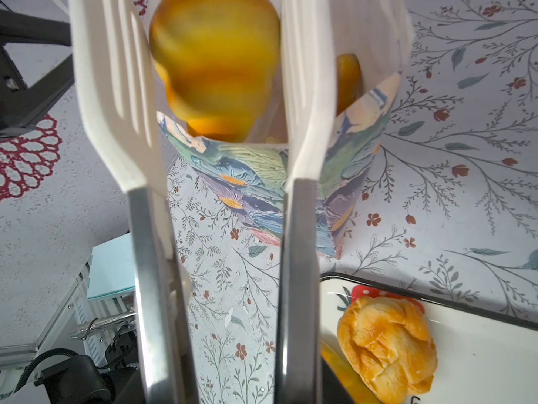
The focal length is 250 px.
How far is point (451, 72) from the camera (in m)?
0.324
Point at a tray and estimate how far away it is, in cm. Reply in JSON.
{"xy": [515, 367], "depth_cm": 22.4}
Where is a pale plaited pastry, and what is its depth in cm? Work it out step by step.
Position in the image: (386, 344)
Opposite edges: (350, 363), (428, 329)
Apparent size = √((428 - 350)² + (363 - 329)²) = 85 px
Actual size ≈ 7.9 cm
Depth = focal length × actual size / apparent size = 250 × 7.9 / 85 = 23.2 cm
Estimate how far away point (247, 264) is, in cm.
39.2
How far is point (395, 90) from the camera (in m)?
0.114
